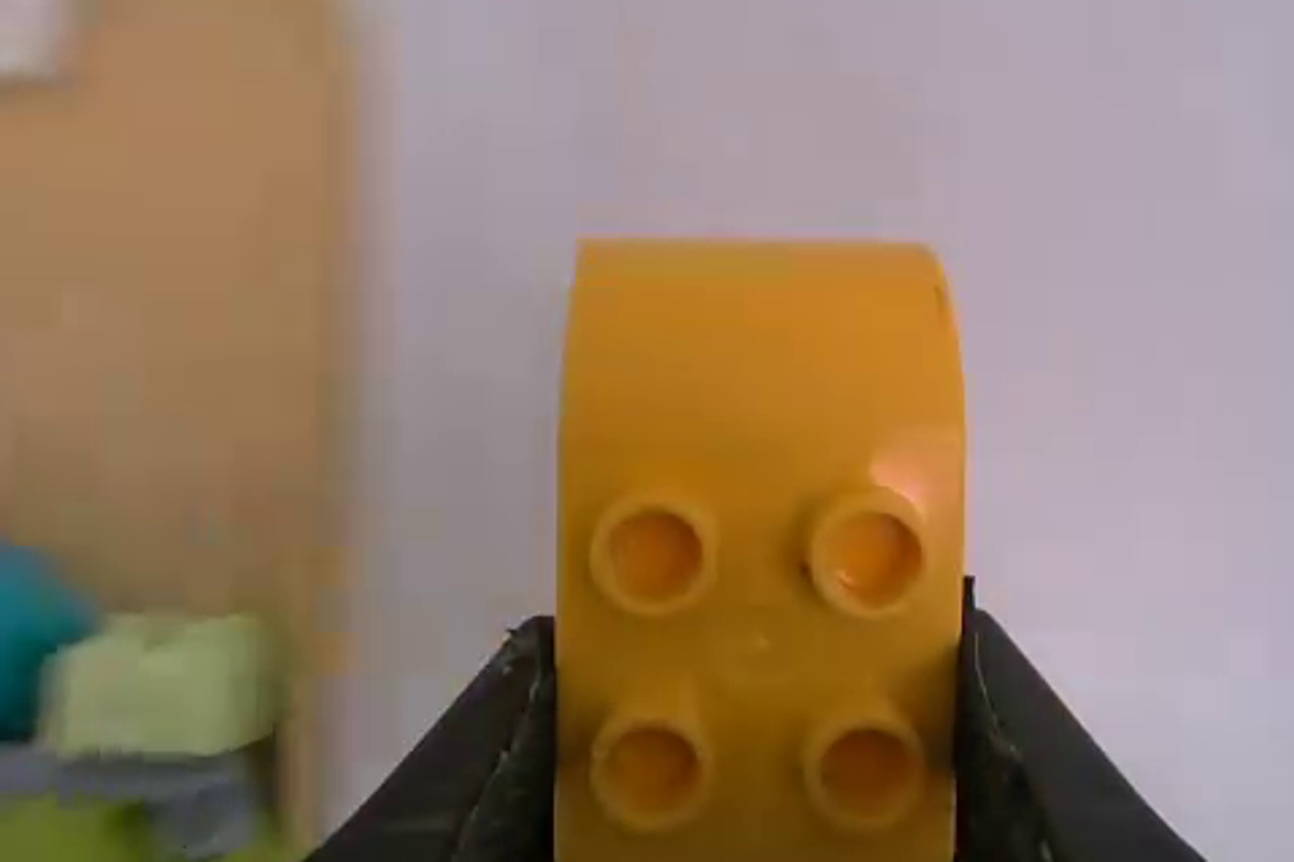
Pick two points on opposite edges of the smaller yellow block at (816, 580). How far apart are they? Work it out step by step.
True span ≈ 3.1 cm
Edges: (557, 577), (962, 582)
Span in the image = √((962 − 557)² + (582 − 577)²) = 405 px
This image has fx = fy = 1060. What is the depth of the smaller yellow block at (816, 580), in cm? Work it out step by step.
Distance from the camera = focal length × true span ÷ span in the image = 1060 × 3.1 ÷ 405 = 8.1 cm
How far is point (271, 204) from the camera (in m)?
0.25
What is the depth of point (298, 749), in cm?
22.6
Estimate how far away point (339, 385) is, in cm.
24.5
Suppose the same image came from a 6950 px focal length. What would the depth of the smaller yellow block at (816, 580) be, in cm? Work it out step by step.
Distance from the camera = focal length × true span ÷ span in the image = 6950 × 3.1 ÷ 405 = 53.2 cm
